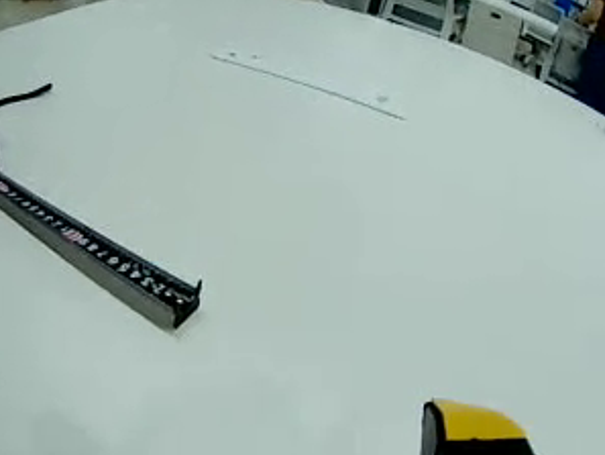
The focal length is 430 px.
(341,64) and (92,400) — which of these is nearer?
(92,400)

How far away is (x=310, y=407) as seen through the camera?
231 millimetres

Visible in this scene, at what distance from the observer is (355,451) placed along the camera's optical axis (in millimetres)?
216

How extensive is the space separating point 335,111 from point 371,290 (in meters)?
0.286

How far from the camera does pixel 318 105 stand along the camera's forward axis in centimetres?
53.0

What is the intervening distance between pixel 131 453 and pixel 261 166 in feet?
0.915

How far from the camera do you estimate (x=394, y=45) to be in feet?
2.770

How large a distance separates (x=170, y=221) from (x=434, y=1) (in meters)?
2.871

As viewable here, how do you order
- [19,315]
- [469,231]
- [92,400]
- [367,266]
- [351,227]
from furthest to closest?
1. [469,231]
2. [351,227]
3. [367,266]
4. [19,315]
5. [92,400]

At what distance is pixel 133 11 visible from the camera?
778 mm

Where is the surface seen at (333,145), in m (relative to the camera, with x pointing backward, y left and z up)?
(-0.457, -0.034, 0.086)

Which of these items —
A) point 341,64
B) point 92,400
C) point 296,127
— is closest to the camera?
point 92,400

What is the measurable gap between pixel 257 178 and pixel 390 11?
284.3cm

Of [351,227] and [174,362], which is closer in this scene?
[174,362]

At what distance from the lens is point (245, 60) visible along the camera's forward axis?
0.609 meters

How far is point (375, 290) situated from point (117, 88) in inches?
15.33

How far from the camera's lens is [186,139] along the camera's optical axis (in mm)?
409

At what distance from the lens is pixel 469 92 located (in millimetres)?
714

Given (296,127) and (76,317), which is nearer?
(76,317)

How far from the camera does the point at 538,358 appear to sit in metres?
0.292

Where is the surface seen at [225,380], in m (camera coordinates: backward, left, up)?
(-0.231, 0.040, -0.087)

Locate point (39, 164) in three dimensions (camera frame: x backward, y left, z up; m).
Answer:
(-0.337, 0.237, 0.058)

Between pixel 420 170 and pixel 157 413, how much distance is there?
35.9cm
